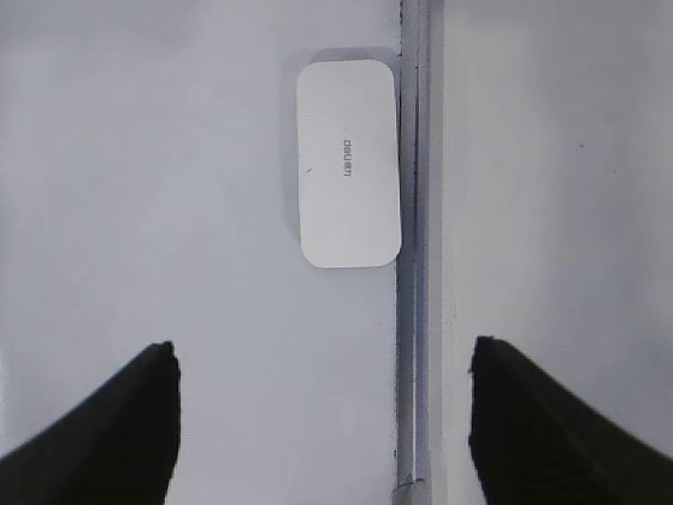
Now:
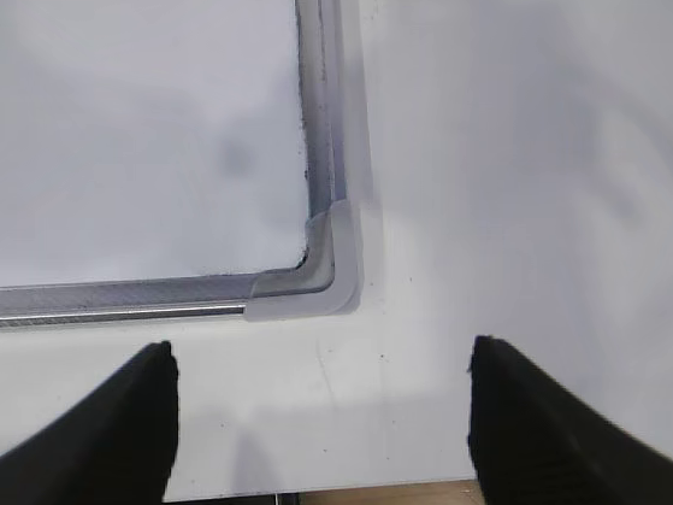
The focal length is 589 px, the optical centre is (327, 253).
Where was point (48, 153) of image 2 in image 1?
[216, 420]
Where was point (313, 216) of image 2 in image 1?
[398, 486]
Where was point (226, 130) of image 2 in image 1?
[339, 411]
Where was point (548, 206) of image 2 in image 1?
hidden
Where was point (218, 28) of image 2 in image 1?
[338, 332]
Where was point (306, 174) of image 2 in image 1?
[395, 453]
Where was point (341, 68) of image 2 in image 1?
[424, 364]
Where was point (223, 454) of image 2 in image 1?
out of view
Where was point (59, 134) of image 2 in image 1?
[224, 406]
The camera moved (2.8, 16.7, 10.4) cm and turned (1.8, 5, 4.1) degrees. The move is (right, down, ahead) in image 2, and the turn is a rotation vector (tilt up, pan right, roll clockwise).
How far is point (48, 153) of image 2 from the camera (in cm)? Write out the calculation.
Match in image 1: (216, 420)
Lens distortion: small
Without the rotation = (216, 420) rotated by (-1.8, -5, -4.1) degrees = (174, 453)
Shift in y = 453 - 153 = 300 px
Pixels from centre = 453 - 253 = 200 px
Depth = (focal length * move down - pixels from centre * move ahead) / shift = (589 * 16.7 - 200 * 10.4) / 300 = (9836.3 - 2080) / 300 = 7756.3 / 300 = 25.9 cm
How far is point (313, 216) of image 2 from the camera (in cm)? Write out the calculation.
Match in image 1: (398, 486)
Lens distortion: small
Without the rotation = (398, 486) rotated by (-1.8, -5, -4.1) degrees = (364, 502)
Shift in y = 502 - 216 = 286 px
Pixels from centre = 502 - 253 = 249 px
Depth = (focal length * move down - pixels from centre * move ahead) / shift = (589 * 16.7 - 249 * 10.4) / 286 = (9836.3 - 2589.6) / 286 = 7246.7 / 286 = 25.3 cm
